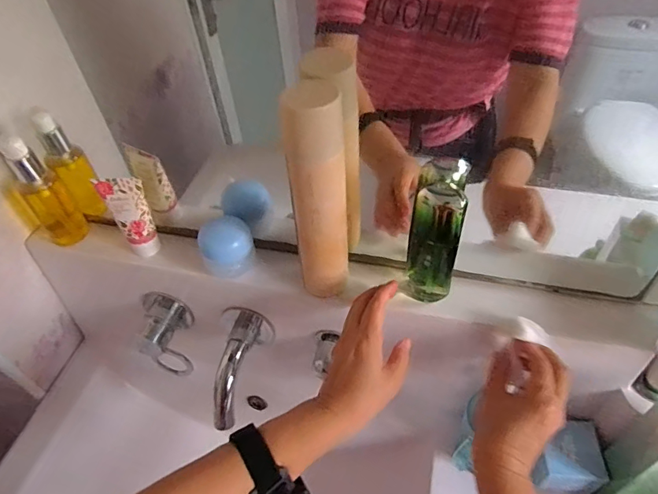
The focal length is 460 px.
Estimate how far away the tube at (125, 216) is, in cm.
51.6
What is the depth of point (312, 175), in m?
0.40
